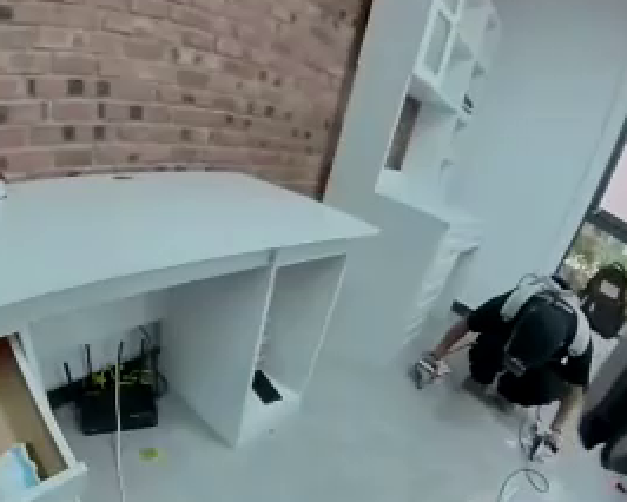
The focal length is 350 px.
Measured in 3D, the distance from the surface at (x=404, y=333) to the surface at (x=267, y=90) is 48.3 in.
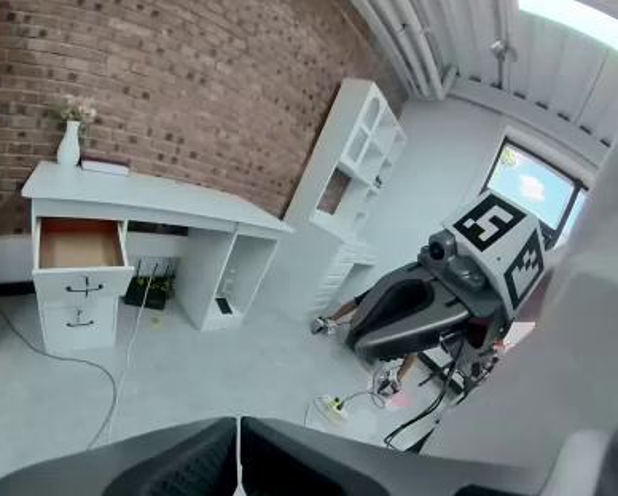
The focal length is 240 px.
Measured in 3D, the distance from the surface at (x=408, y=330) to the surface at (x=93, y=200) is 34.1 in.
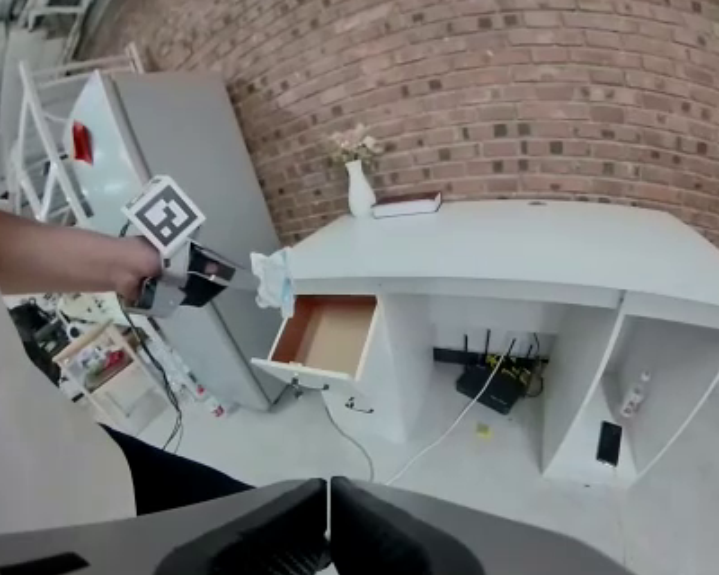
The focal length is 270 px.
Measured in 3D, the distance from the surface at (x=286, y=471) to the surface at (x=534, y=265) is 44.9 in.
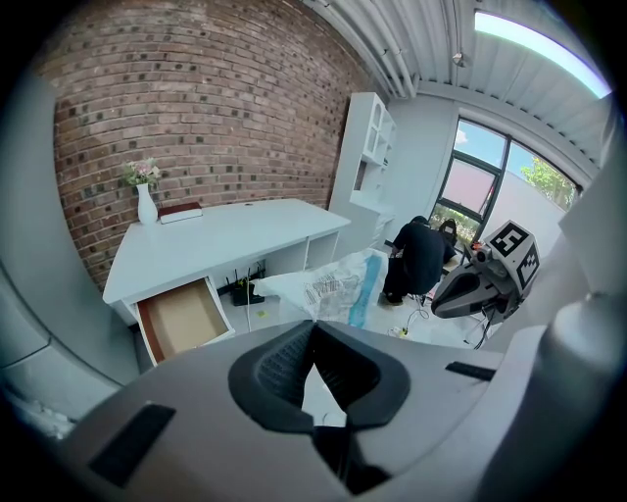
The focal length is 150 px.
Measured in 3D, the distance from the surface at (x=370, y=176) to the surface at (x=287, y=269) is 77.8 in.
